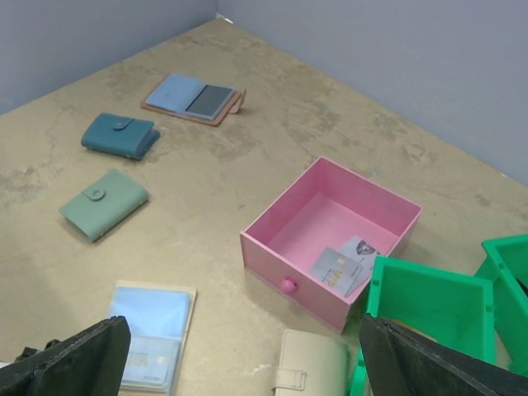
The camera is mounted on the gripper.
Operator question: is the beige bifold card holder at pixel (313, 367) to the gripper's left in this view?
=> No
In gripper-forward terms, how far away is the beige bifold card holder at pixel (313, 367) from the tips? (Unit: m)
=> Approx. 0.145 m
